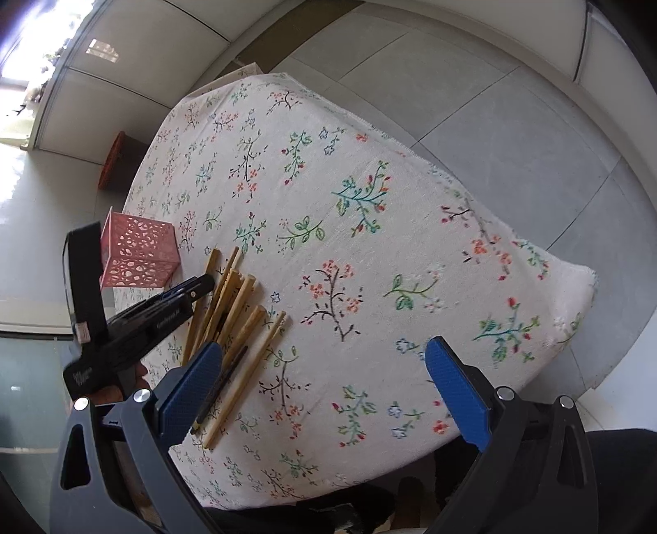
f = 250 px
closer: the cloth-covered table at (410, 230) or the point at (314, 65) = cloth-covered table at (410, 230)
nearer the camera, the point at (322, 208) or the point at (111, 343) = point at (111, 343)
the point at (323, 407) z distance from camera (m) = 0.173
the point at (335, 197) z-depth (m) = 0.182
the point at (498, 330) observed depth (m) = 0.121
